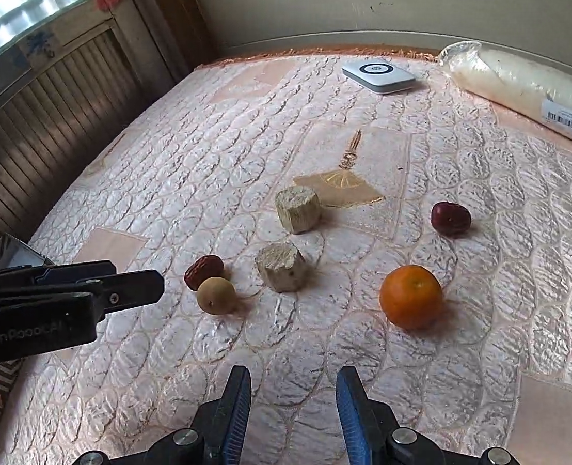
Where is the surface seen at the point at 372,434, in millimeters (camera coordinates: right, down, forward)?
(23, 52, 69)

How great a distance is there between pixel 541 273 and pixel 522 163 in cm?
12.1

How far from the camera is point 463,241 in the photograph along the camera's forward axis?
0.189 meters

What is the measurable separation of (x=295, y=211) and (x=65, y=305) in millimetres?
154

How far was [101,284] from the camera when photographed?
131 mm

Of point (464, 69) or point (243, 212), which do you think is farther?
point (464, 69)

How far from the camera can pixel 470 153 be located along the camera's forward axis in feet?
0.798

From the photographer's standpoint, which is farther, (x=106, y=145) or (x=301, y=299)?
(x=106, y=145)

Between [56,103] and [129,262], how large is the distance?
1.558 ft

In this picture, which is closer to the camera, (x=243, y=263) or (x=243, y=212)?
(x=243, y=263)

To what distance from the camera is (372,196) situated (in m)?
0.234

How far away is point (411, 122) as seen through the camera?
290 millimetres

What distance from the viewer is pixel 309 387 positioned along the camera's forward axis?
0.501 ft

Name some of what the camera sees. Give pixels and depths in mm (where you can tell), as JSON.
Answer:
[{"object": "wrapped white radish", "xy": [565, 110]}, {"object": "dark red round fruit", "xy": [449, 218], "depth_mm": 185}, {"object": "tan longan", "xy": [215, 294], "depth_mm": 186}]

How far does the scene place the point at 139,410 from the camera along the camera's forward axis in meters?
0.164

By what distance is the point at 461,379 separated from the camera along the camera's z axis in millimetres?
134

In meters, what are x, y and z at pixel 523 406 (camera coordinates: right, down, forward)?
(0.125, 0.082, 0.112)

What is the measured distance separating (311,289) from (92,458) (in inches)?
6.12
